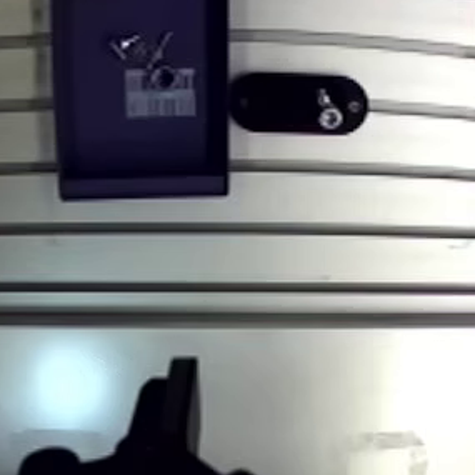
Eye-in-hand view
[INFO] the black holder real-world length: 10.2 cm
[INFO] range to the black holder: 45.5 cm
[INFO] the blue tray depth (from camera): 47.1 cm
